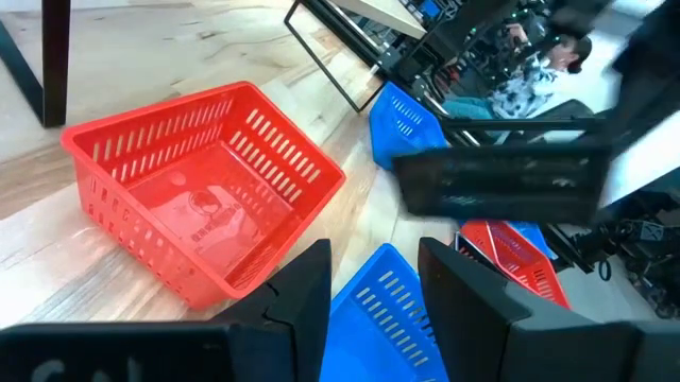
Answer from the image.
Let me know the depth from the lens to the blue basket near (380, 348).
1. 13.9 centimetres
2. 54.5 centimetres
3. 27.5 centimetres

3. 27.5 centimetres

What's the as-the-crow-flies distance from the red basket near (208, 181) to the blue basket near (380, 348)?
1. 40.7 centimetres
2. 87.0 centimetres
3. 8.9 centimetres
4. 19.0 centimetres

4. 19.0 centimetres

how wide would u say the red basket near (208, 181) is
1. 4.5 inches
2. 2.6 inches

1. 4.5 inches

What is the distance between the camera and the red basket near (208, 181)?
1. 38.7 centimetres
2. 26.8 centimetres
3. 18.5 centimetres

2. 26.8 centimetres

